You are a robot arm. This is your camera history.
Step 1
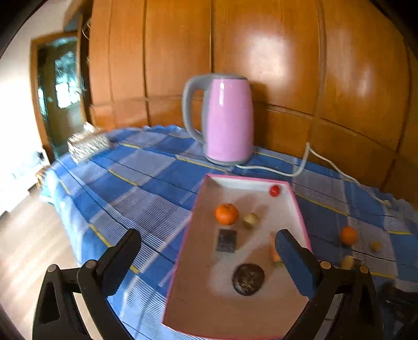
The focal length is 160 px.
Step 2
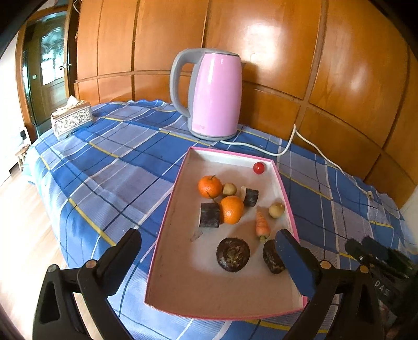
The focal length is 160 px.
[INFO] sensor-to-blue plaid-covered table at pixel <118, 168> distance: 31 cm.
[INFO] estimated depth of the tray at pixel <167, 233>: 21 cm.
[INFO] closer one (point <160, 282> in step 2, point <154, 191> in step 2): Point <160, 282> in step 2.
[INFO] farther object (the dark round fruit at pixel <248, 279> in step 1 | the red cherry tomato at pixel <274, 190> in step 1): The red cherry tomato.
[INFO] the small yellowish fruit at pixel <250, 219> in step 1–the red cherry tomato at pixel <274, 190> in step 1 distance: 10 cm.
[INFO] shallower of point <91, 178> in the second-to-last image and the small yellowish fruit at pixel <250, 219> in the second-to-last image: The small yellowish fruit at pixel <250, 219> in the second-to-last image.
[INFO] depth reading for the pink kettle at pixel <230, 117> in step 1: 37 cm.
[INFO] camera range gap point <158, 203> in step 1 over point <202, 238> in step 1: 7 cm.
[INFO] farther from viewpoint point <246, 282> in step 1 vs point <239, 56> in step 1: Point <239, 56> in step 1.
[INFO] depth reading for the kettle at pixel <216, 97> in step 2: 35 cm.
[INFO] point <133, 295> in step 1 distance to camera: 17 cm.
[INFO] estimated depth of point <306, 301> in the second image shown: 13 cm.
